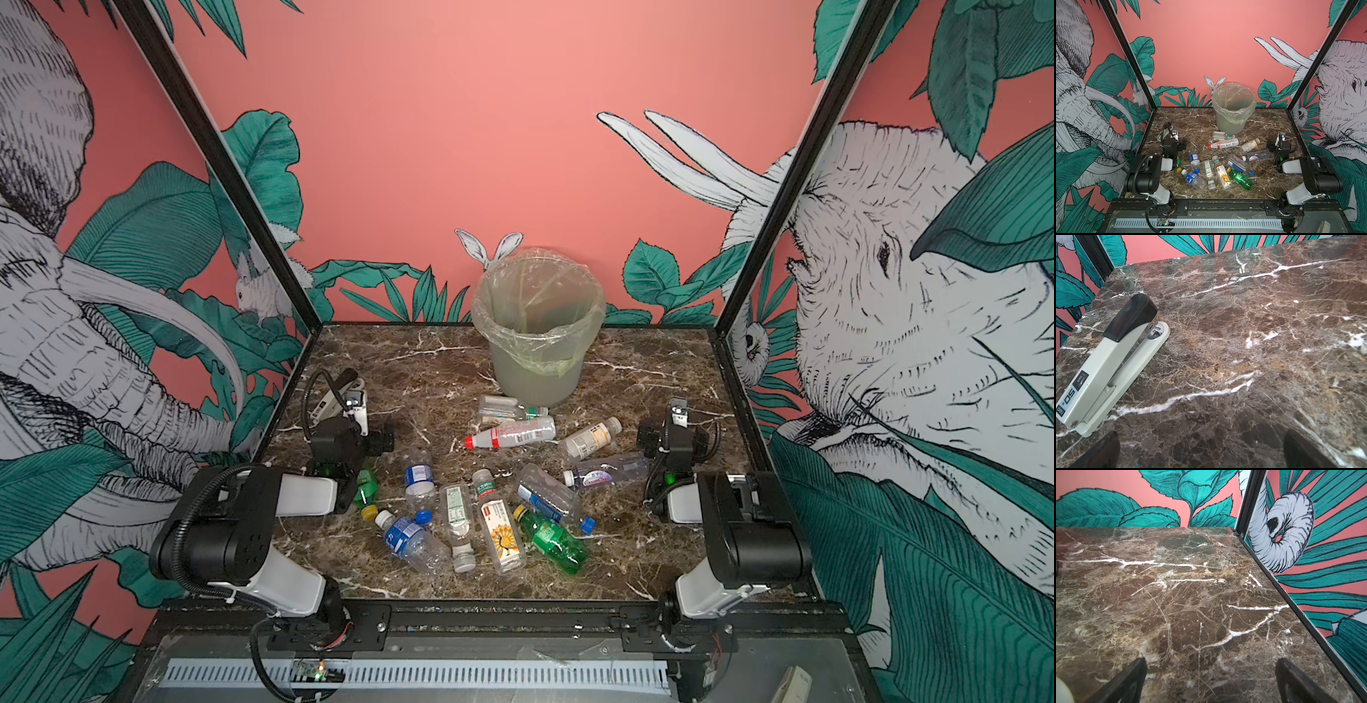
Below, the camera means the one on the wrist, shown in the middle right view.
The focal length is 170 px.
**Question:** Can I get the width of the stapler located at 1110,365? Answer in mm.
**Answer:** Approximately 52 mm.

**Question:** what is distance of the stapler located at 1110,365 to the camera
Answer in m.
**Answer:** Approximately 0.175 m.

